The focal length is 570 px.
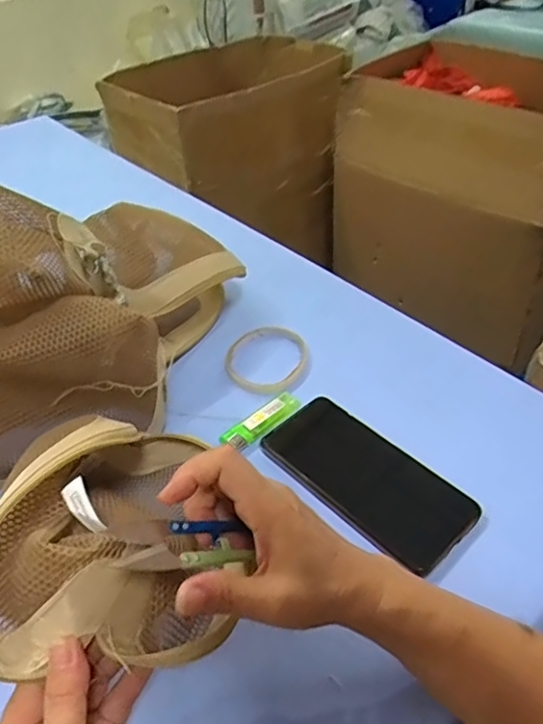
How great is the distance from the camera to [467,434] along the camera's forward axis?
1.800 feet

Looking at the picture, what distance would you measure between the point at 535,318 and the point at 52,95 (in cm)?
182.4

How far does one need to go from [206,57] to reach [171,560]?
1586 millimetres

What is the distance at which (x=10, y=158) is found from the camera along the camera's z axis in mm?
1015

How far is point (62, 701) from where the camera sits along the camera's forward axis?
0.854 ft

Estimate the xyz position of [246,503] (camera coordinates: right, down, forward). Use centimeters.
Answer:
(-1.3, 7.4, 29.6)

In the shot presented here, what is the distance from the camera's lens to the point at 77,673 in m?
0.268

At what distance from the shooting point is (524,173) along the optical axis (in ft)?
3.845

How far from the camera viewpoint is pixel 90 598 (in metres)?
0.279

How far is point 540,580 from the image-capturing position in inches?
19.64

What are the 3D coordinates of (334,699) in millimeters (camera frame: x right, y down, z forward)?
(38, 201, 339)

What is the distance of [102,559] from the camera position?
28.0cm

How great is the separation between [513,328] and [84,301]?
1.167 metres

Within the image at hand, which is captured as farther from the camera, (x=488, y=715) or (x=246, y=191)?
(x=246, y=191)

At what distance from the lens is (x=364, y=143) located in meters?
1.483

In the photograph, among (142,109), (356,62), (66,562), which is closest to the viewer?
(66,562)

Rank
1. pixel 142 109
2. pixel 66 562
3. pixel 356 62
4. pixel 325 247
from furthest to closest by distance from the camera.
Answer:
pixel 356 62, pixel 325 247, pixel 142 109, pixel 66 562

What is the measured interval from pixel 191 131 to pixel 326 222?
0.460 metres

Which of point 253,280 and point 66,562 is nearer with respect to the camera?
point 66,562

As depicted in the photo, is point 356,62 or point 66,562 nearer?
point 66,562

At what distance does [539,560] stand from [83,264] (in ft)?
1.512

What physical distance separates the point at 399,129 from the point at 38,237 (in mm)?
1177

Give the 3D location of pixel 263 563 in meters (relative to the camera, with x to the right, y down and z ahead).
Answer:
(-0.004, 0.105, 0.294)
